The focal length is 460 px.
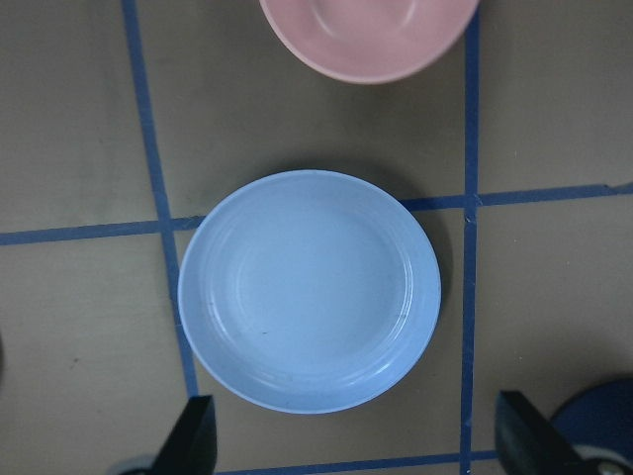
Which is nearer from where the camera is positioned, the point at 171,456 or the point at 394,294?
the point at 171,456

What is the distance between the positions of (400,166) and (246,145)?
0.118 meters

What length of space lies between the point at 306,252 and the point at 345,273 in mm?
37

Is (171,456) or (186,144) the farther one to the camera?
(186,144)

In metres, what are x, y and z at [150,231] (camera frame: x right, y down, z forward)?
(-0.135, -0.003, 0.360)

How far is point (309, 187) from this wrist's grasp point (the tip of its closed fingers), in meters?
0.207

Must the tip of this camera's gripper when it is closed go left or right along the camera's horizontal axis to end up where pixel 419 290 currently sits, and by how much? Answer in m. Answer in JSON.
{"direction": "right", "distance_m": 0.067}

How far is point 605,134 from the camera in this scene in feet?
1.141

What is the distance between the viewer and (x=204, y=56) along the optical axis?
32.7 centimetres

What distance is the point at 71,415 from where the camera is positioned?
0.400 m

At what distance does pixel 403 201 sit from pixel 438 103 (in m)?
0.078

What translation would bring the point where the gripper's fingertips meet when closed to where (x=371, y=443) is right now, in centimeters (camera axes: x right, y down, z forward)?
(3.4, 13.1, 25.8)

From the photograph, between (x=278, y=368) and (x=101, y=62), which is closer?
(x=101, y=62)

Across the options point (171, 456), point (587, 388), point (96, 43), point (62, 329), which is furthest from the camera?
point (587, 388)

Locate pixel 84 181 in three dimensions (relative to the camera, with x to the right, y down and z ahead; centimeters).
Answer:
(-18.1, -4.0, 34.7)

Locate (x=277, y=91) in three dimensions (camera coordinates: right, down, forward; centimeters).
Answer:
(-3.3, -10.5, 33.5)

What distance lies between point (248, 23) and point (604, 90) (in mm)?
266

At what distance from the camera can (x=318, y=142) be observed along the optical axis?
34.6cm

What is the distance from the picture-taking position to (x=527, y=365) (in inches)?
15.72

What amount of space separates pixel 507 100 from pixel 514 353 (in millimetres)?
213

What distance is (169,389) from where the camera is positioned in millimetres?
397

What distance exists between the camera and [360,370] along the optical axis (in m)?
0.388

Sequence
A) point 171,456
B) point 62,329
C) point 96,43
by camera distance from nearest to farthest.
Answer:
point 171,456
point 96,43
point 62,329

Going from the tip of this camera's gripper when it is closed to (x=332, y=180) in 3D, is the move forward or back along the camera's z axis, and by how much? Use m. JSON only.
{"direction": "forward", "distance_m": 0.177}

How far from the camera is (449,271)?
37.6 centimetres

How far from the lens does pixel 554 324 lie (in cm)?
38.9

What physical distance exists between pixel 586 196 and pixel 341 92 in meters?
0.209
